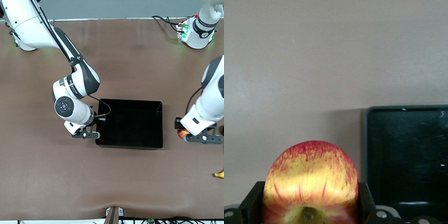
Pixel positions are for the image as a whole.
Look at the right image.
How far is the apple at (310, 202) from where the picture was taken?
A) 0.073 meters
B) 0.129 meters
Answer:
B
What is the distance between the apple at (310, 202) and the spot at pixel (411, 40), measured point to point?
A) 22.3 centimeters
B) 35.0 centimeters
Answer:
B
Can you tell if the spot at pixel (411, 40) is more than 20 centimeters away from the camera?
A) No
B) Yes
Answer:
B
